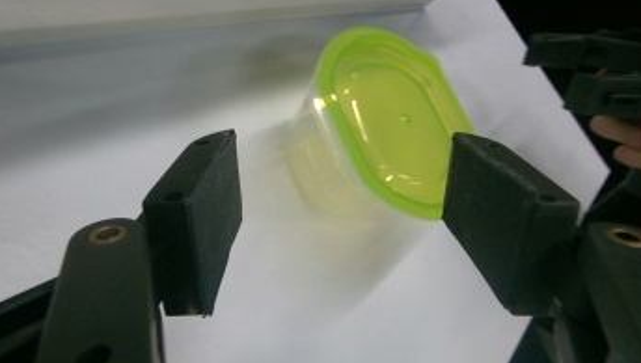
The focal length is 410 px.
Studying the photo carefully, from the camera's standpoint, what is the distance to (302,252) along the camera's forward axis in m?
0.207

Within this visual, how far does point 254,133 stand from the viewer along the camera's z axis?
0.217m

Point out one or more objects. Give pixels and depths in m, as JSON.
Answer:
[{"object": "tub", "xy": [388, 125], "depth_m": 0.191}]

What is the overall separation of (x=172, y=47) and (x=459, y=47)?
0.302 m

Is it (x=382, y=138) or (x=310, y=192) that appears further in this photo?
(x=310, y=192)

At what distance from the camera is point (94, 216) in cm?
15.6

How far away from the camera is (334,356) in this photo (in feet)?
0.641

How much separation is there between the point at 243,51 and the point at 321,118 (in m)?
0.092

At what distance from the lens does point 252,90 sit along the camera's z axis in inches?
8.93

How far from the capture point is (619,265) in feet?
0.209

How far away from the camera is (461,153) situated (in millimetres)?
105

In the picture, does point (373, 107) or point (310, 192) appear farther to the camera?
point (310, 192)

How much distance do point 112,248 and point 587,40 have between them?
335mm

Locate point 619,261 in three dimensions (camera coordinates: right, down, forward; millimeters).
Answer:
(48, 13, 65)

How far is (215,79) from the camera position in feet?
0.704

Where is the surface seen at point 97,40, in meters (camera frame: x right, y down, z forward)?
(-0.102, -0.065, 0.182)

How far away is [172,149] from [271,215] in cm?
5.7

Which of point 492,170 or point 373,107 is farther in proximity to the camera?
point 373,107
